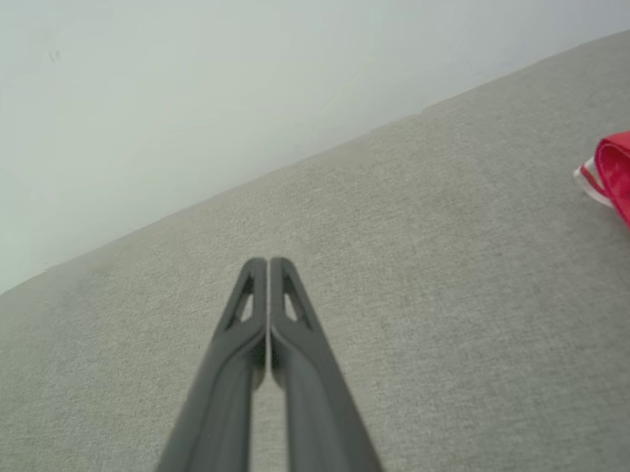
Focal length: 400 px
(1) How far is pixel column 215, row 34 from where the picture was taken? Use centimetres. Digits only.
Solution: 57.1
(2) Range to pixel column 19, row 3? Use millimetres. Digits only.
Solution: 534
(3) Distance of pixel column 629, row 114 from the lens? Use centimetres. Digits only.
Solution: 31.2
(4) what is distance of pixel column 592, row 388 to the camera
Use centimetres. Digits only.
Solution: 18.9
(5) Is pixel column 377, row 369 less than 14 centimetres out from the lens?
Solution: no
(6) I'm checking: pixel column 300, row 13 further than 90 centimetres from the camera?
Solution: no
